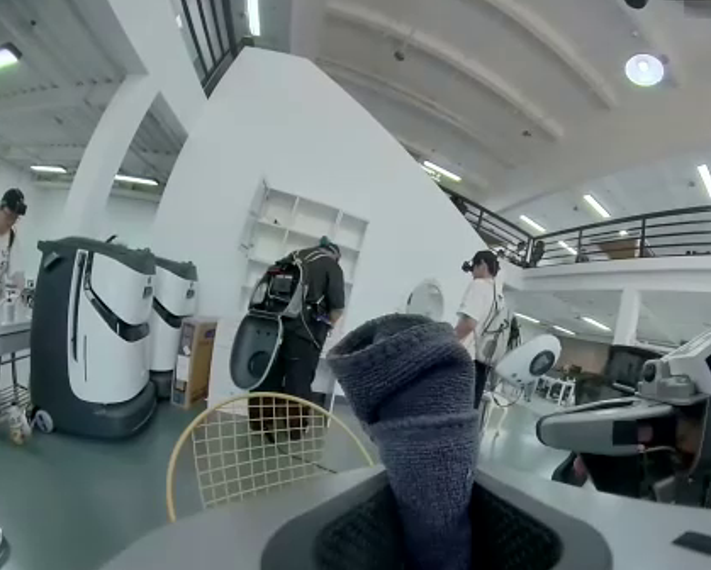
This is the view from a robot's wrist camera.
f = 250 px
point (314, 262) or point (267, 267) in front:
Point (314, 262).
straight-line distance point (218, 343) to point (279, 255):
0.96 metres.
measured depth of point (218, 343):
1.98 metres.
